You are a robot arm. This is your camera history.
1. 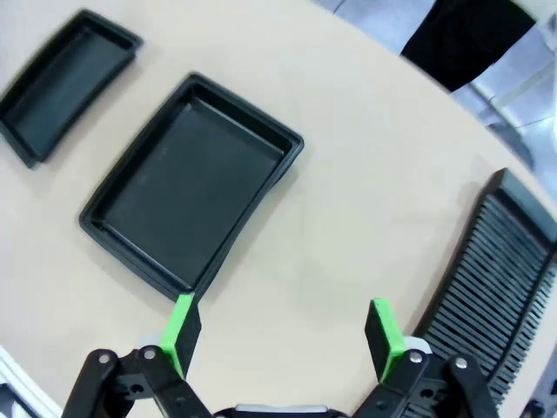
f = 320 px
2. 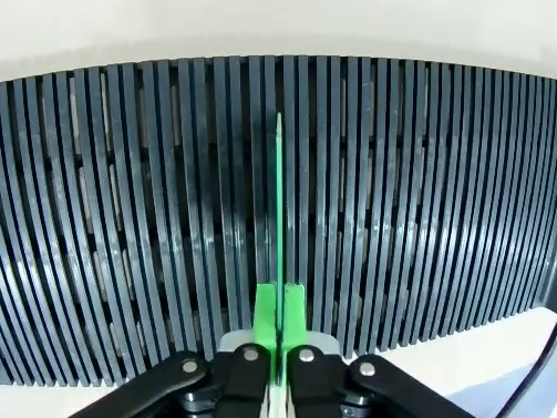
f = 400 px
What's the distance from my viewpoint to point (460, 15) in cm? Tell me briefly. Maybe 20.4 centimeters.
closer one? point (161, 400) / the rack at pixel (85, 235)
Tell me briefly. Looks like point (161, 400).
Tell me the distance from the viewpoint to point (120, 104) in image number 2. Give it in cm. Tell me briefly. That's 16.5 centimeters.
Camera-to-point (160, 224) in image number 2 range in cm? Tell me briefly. Close to 18.6 centimeters.
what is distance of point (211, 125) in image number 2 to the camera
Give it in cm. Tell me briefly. Estimated at 18.1 centimeters.
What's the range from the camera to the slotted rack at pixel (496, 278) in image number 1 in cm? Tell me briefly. Around 29.5 centimeters.
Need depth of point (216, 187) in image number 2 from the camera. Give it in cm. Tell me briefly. I'd estimate 19.0 centimeters.
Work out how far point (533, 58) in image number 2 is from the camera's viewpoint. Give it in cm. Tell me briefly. About 22.4 centimeters.
